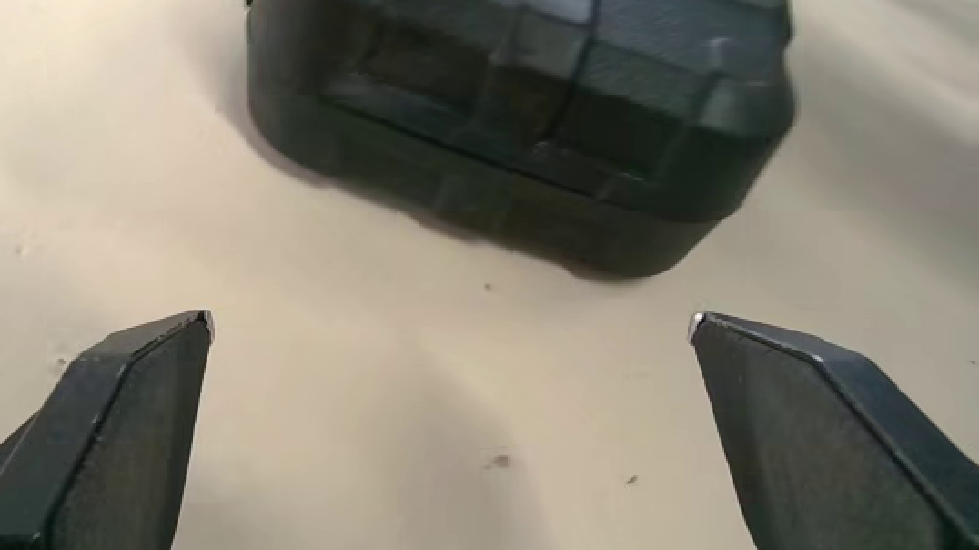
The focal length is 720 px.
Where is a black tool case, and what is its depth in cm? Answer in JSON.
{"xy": [524, 48], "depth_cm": 14.3}
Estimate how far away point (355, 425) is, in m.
0.138
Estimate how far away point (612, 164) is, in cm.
15.4
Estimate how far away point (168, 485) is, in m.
0.083
